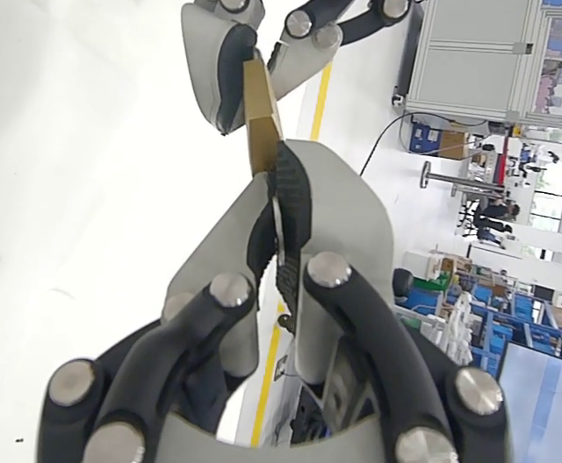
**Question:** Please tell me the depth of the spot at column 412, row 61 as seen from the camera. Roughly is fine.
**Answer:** Close to 321 centimeters.

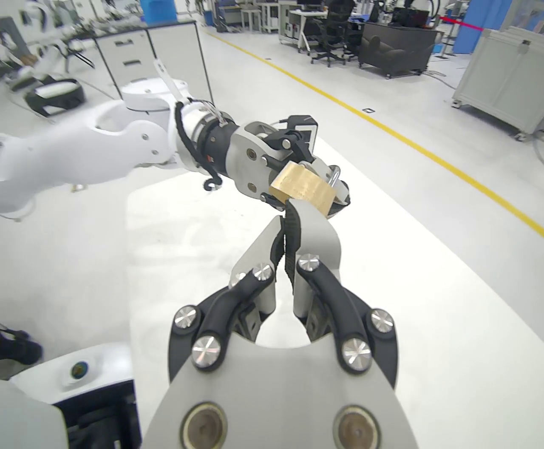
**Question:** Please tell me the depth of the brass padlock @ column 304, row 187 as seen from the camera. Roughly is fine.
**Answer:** Close to 16 centimeters.

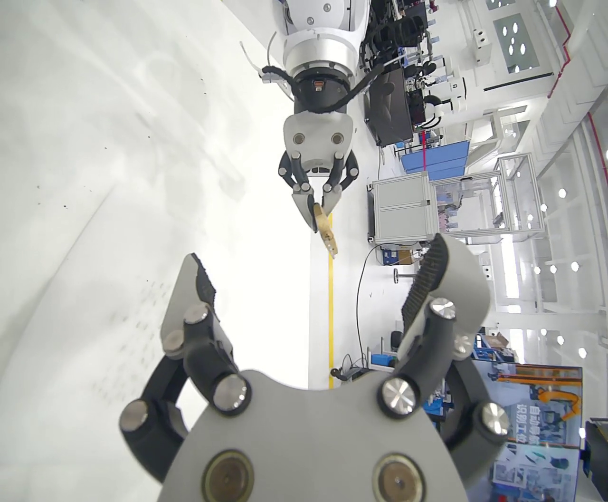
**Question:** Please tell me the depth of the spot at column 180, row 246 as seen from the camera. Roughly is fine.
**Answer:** Close to 33 centimeters.

